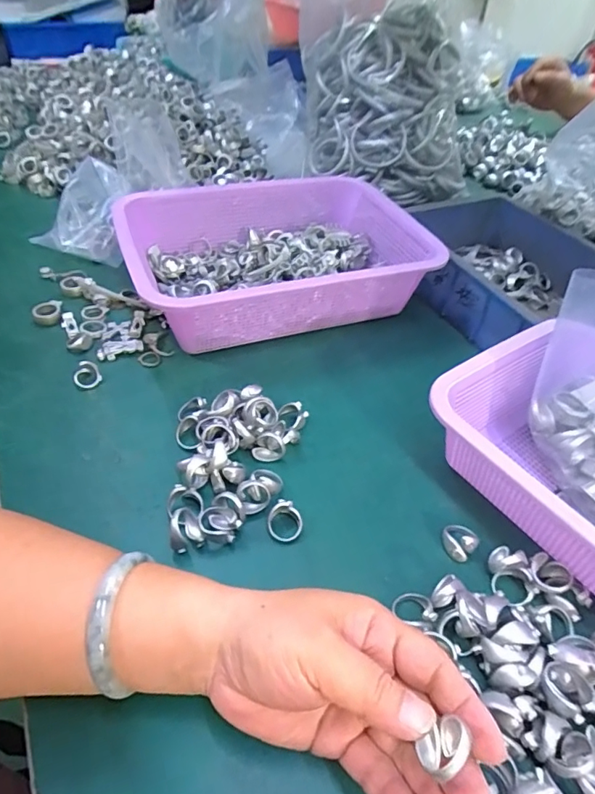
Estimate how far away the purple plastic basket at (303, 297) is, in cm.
53.3
